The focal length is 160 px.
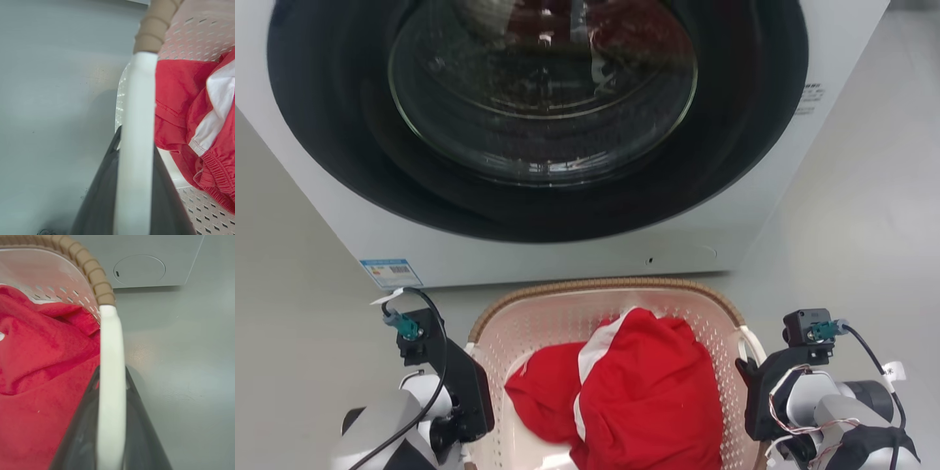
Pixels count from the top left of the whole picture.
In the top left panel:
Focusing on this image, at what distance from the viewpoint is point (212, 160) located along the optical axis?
0.165 m

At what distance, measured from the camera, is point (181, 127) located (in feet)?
0.622

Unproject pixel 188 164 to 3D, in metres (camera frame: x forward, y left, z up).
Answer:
(0.199, -0.093, -0.062)

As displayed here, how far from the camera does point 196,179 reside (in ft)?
0.626

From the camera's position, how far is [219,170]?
6.40 inches

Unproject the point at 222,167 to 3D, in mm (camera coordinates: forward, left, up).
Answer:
(161, -115, -55)

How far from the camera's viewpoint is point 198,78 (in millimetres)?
182

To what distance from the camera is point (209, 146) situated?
16.4 cm

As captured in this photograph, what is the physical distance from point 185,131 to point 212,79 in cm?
6.7

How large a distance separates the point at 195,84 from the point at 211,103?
0.032 m

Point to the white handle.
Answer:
(137, 98)

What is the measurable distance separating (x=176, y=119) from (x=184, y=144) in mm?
34

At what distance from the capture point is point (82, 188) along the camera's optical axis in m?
0.342

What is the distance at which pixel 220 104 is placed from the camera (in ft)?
0.514
